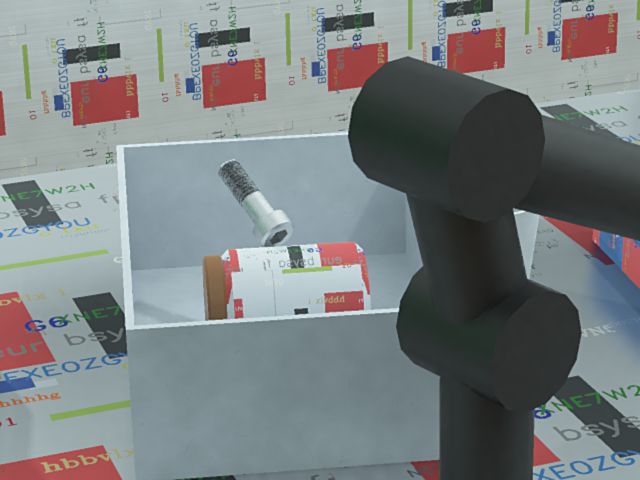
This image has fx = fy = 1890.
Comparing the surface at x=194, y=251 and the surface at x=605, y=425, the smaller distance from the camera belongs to the surface at x=605, y=425.
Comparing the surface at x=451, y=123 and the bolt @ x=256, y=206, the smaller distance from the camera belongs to the surface at x=451, y=123.
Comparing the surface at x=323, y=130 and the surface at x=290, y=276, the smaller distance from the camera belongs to the surface at x=290, y=276.
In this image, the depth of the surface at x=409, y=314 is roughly 1.18 m.
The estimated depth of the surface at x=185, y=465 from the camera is 1.35 m.
